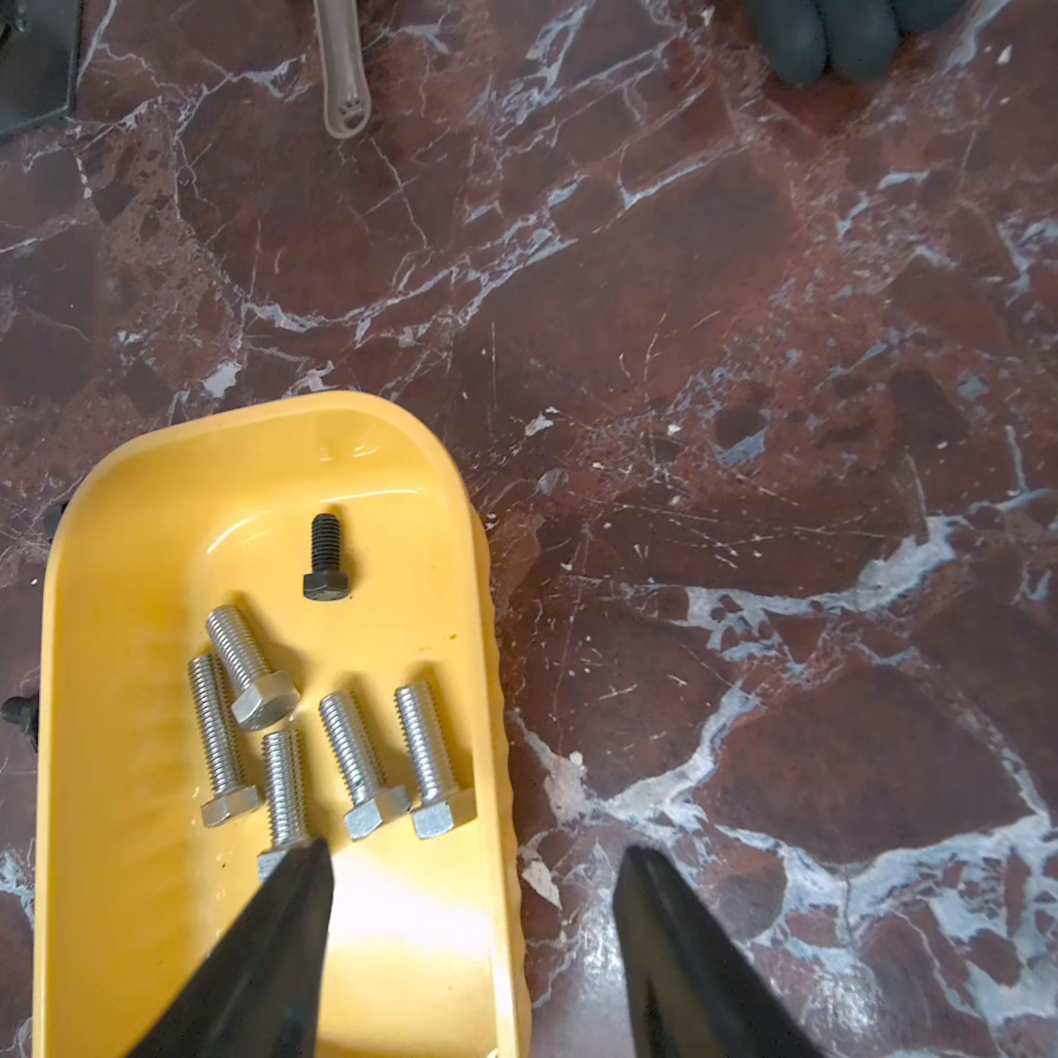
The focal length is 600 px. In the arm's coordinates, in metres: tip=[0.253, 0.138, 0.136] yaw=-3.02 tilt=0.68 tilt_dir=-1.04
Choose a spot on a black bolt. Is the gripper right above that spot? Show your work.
Black bolt: pixel (327, 582)
Going straight down, the gripper lands at: (582, 735)
Gap right in the picture ~ -0.098 m
Gap up in the picture ~ 0.052 m
Picture right, in the arm's axes = (cos(yaw), sin(yaw)) = (cos(-3.02), sin(-3.02)) = (-0.993, -0.121)
Picture up, in the arm's axes = (-sin(yaw), cos(yaw)) = (0.121, -0.993)
Move = gap right * picture right + gap up * picture up = -0.098 * (-0.993, -0.121) + 0.052 * (0.121, -0.993) = (0.104, -0.040) m
New position = tip + move = (0.253, 0.138) + (0.104, -0.040) = (0.357, 0.098) m
Distance to move = sqrt(0.104**2 + (-0.040)**2) = 0.111 m
Lined up (within 0.02 m)? 0.111 >= 0.02, so no
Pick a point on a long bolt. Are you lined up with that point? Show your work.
Long bolt: pixel (433, 773)
Going straight down, the gripper lands at: (582, 735)
Gap right in the picture ~ -0.051 m
Gap up in the picture ~ -0.013 m
Picture right, in the arm's axes = (cos(yaw), sin(yaw)) = (cos(-3.02), sin(-3.02)) = (-0.993, -0.121)
Picture up, in the arm's axes = (-sin(yaw), cos(yaw)) = (0.121, -0.993)
Move = gap right * picture right + gap up * picture up = -0.051 * (-0.993, -0.121) + (-0.013) * (0.121, -0.993) = (0.049, 0.019) m
New position = tip + move = (0.253, 0.138) + (0.049, 0.019) = (0.302, 0.157) m
Distance to move = sqrt(0.049**2 + 0.019**2) = 0.053 m
Lined up (within 0.02 m)? 0.053 >= 0.02, so no
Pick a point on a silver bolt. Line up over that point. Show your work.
Silver bolt: pixel (269, 696)
Going straight down, the gripper lands at: (582, 735)
Gap right in the picture ~ -0.117 m
Gap up in the picture ~ 0.011 m
Picture right, in the arm's axes = (cos(yaw), sin(yaw)) = (cos(-3.02), sin(-3.02)) = (-0.993, -0.121)
Picture up, in the arm's axes = (-sin(yaw), cos(yaw)) = (0.121, -0.993)
Move = gap right * picture right + gap up * picture up = -0.117 * (-0.993, -0.121) + 0.011 * (0.121, -0.993) = (0.118, 0.003) m
New position = tip + move = (0.253, 0.138) + (0.118, 0.003) = (0.371, 0.141) m
Distance to move = sqrt(0.118**2 + 0.003**2) = 0.118 m
Lined up already (within 0.02 m)? 0.118 >= 0.02, so no
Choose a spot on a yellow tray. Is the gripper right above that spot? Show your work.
Yellow tray: pixel (192, 512)
Going straight down, the gripper lands at: (582, 735)
Gap right in the picture ~ -0.161 m
Gap up in the picture ~ 0.081 m
Picture right, in the arm's axes = (cos(yaw), sin(yaw)) = (cos(-3.02), sin(-3.02)) = (-0.993, -0.121)
Picture up, in the arm's axes = (-sin(yaw), cos(yaw)) = (0.121, -0.993)
Move = gap right * picture right + gap up * picture up = -0.161 * (-0.993, -0.121) + 0.081 * (0.121, -0.993) = (0.170, -0.061) m
New position = tip + move = (0.253, 0.138) + (0.170, -0.061) = (0.423, 0.077) m
Distance to move = sqrt(0.170**2 + (-0.061)**2) = 0.181 m
Lined up (within 0.02 m)? 0.181 >= 0.02, so no
